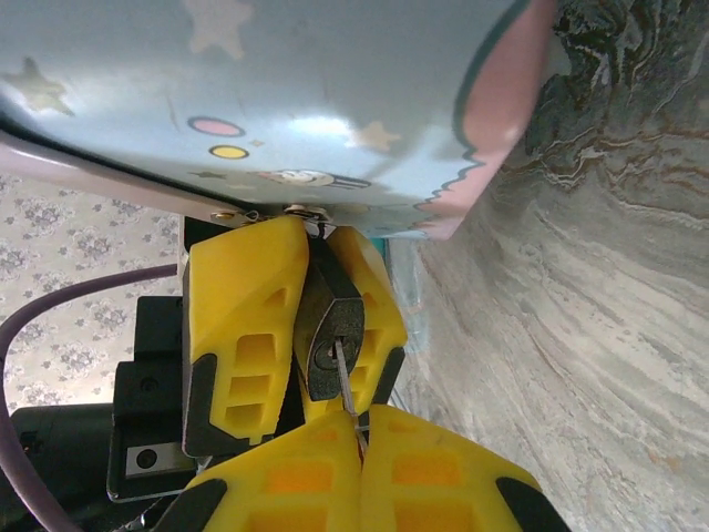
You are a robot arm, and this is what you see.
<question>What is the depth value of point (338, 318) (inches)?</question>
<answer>4 in.</answer>
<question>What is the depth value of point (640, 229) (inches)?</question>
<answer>5 in.</answer>
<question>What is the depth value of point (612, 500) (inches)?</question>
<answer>6 in.</answer>
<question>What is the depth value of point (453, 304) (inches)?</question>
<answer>11 in.</answer>
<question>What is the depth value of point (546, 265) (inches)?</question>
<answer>7 in.</answer>
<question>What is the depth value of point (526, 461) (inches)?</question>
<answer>8 in.</answer>
